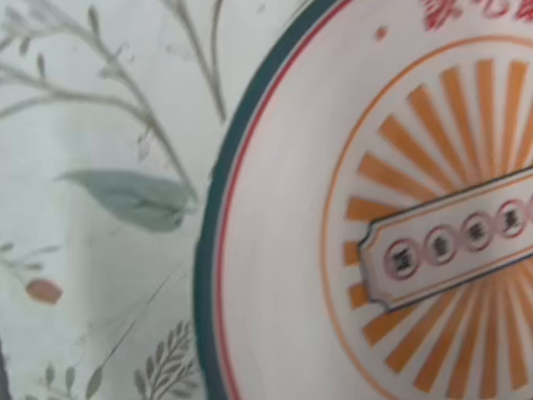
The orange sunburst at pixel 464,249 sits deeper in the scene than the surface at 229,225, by 2.8 cm.
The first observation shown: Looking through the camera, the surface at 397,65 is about 15.2 cm away.
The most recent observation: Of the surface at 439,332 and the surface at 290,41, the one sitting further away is the surface at 439,332.
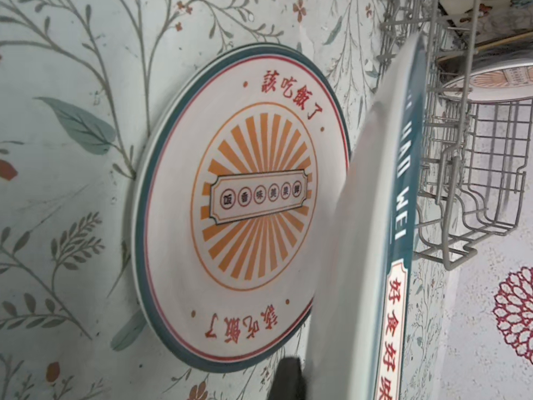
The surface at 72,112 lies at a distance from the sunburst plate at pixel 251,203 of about 10.2 cm.
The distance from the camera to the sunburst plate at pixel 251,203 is 22.8 cm.
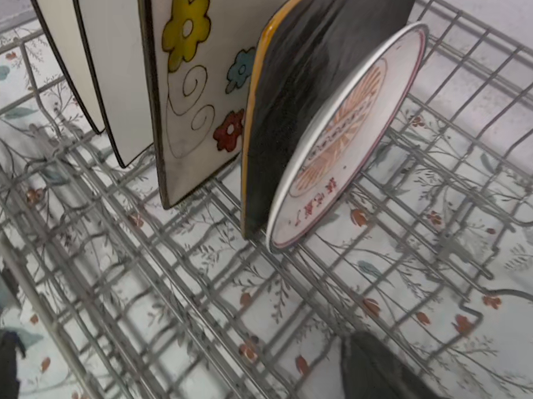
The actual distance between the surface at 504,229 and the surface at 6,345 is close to 43.0 cm.
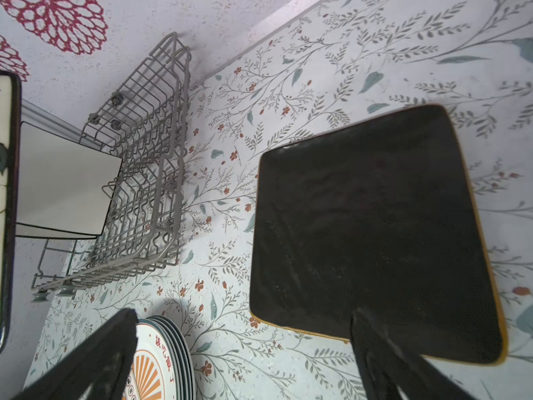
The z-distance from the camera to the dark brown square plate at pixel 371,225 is 23.2 cm.
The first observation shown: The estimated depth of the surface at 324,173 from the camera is 15.3 cm.
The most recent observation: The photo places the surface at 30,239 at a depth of 60.4 cm.
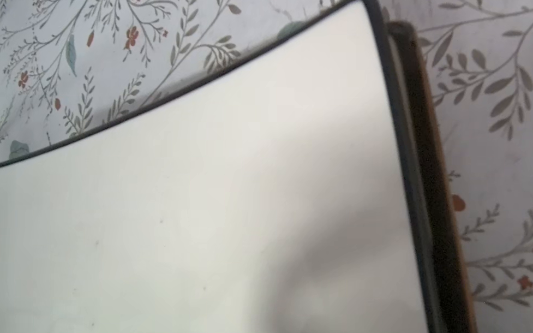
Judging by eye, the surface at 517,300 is 9.4 cm from the camera.
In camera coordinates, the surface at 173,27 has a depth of 22.7 cm.
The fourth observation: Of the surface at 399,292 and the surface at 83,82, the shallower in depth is the surface at 399,292.
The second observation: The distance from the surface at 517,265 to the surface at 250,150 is 65.9 cm.
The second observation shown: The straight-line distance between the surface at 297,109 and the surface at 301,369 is 18.4 cm.
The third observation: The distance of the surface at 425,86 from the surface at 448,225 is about 17.1 cm.
